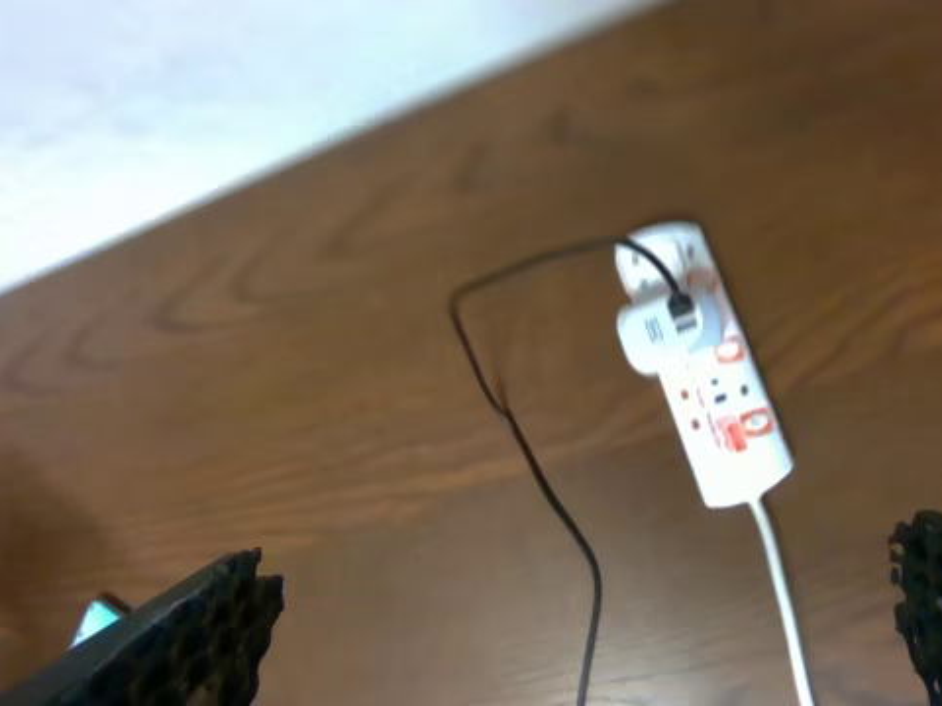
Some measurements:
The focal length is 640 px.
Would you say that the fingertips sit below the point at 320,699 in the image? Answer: No.
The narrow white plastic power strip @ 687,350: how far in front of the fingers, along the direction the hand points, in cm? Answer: ~32.0 centimetres.
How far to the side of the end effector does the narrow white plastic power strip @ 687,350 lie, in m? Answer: Right: 0.086 metres.
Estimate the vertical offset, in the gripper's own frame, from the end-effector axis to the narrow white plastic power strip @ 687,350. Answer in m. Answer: Down: 0.107 metres.
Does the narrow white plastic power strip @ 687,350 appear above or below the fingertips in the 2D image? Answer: Above.
